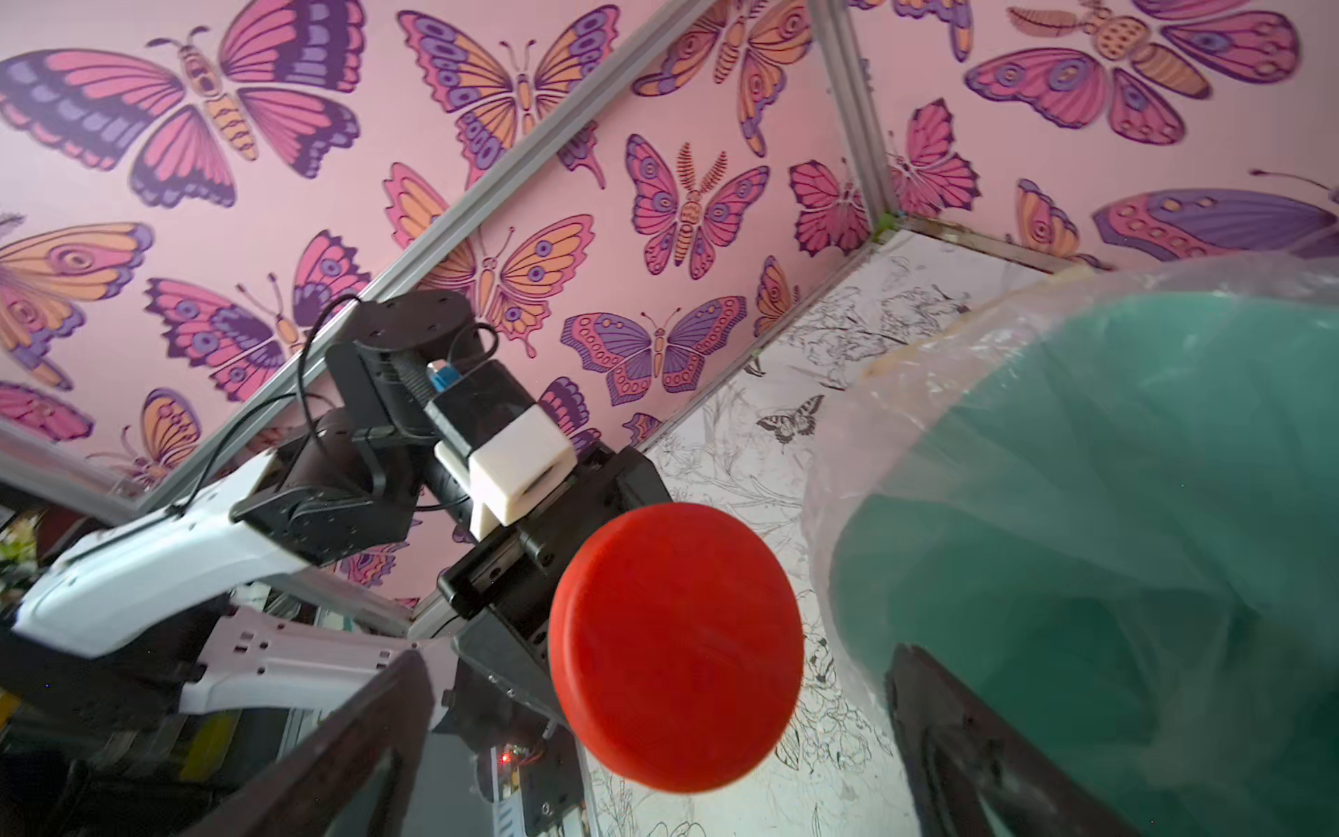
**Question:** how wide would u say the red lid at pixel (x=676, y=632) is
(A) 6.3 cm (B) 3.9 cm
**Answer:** A

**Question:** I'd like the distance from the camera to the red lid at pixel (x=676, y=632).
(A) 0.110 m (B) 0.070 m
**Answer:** A

